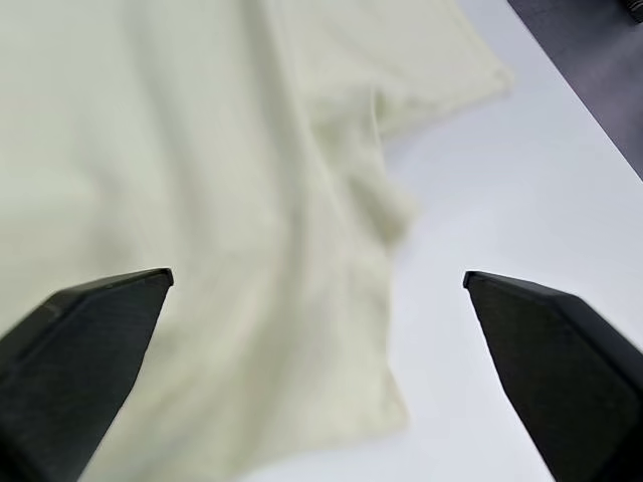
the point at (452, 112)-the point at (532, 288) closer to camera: point at (532, 288)
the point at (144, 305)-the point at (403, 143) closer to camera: point at (144, 305)
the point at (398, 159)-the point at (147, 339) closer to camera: point at (147, 339)
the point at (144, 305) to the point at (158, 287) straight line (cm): 0.8
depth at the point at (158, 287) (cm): 9.2
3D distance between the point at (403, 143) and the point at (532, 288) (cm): 15.1
